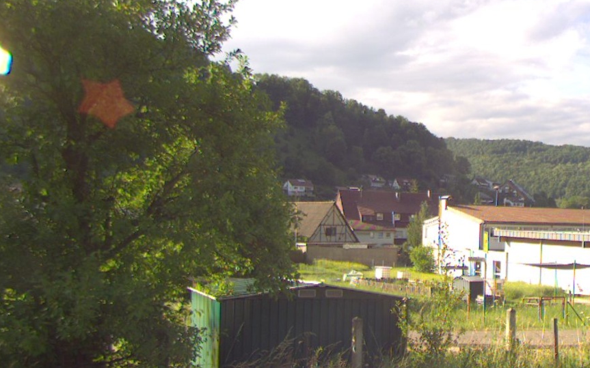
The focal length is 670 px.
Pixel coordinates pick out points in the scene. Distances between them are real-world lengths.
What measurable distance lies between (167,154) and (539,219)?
7172 centimetres

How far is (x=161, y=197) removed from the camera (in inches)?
275

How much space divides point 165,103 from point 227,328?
2771 millimetres

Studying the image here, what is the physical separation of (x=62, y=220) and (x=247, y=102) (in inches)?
91.1

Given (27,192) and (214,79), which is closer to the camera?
(27,192)

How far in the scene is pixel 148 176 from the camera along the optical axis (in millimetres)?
7907

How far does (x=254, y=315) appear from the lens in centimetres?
828

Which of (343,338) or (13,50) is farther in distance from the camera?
(343,338)

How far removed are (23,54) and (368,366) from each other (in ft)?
15.8

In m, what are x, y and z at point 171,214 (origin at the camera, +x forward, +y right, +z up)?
(5.90, -1.01, -0.26)

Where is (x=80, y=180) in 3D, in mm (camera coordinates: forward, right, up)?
(6817, -1967, 7)

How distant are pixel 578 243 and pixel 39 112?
55043 mm

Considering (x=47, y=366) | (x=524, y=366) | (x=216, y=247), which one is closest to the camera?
(x=47, y=366)

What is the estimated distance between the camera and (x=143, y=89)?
624 cm

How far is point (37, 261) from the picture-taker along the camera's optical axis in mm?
5888

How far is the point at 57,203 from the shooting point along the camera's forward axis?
18.8 ft

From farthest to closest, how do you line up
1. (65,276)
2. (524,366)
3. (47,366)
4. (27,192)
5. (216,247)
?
(216,247) → (524,366) → (47,366) → (27,192) → (65,276)

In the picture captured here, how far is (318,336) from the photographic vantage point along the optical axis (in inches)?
331

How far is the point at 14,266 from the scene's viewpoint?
593cm

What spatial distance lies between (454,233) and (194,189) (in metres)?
71.1

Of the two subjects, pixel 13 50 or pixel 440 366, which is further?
pixel 440 366

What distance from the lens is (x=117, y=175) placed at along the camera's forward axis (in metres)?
8.06

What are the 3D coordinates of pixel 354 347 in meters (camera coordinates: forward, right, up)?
(7.70, 0.69, -1.83)
